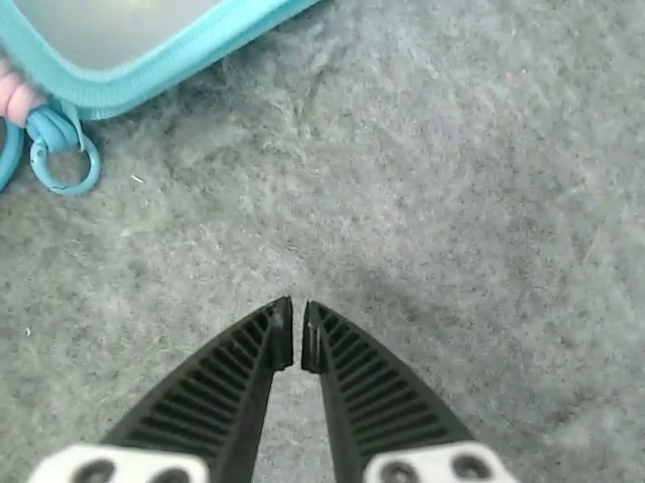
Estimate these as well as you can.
How far are the spot at (x=529, y=454) and the spot at (x=69, y=464) from each other?
A. 11.0 cm
B. 17.1 cm
B
How far are the spot at (x=534, y=163) and the spot at (x=371, y=112) from each other?
A. 2.6 cm
B. 1.6 cm
C. 4.4 cm
D. 7.3 cm
D
How far are the spot at (x=210, y=392) and the spot at (x=483, y=298) from each other?
A. 4.7 cm
B. 7.7 cm
C. 12.6 cm
C
